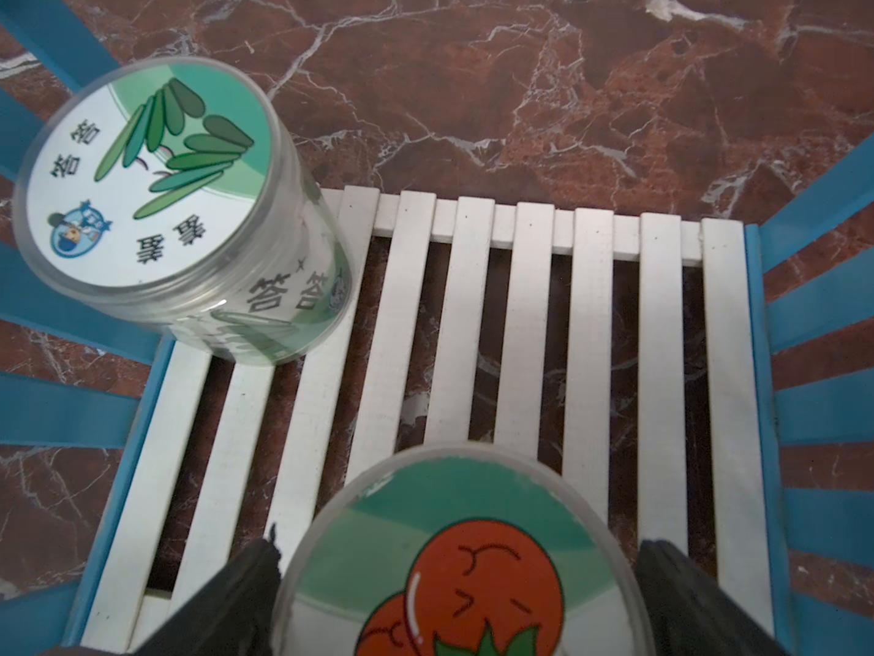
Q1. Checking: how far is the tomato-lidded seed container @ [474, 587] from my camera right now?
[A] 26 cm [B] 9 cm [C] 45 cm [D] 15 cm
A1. B

